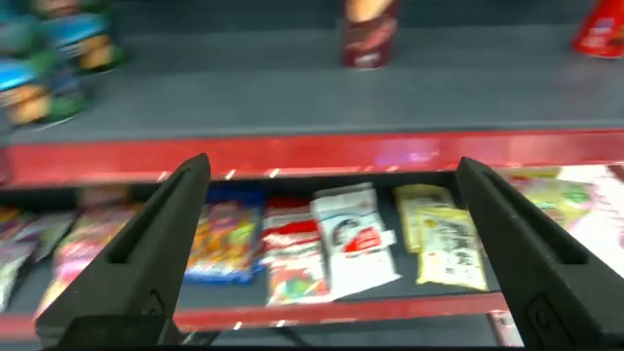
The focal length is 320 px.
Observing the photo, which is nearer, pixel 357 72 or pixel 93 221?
pixel 357 72

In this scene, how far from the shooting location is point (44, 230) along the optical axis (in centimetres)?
73.9

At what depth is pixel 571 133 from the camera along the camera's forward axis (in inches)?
13.22

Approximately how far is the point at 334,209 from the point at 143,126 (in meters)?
0.464

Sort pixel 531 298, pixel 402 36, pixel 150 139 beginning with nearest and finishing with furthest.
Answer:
pixel 531 298, pixel 150 139, pixel 402 36

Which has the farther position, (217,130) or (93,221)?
(93,221)

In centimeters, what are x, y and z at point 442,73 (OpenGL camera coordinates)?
(17.5, 14.4, -42.3)

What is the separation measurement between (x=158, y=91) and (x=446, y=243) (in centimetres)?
62.2

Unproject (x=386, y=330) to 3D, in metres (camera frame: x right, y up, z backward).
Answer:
(0.231, -0.454, -0.977)

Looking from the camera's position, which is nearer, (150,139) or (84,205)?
(150,139)

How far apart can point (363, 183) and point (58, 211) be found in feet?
2.469

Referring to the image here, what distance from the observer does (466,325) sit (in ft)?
3.225

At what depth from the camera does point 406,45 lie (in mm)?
493

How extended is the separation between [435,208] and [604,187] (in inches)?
12.88

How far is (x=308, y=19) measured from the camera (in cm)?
53.7

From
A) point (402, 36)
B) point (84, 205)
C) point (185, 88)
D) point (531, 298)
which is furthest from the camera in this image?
point (84, 205)

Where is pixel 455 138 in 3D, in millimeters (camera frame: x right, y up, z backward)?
(151, 45, -331)

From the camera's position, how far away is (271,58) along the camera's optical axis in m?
0.468

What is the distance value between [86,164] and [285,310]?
44.7 cm

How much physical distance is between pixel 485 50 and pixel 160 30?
52.8cm

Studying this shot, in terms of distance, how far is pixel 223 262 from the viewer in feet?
2.156

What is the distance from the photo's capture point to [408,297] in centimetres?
64.7

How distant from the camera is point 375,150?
33.4 cm
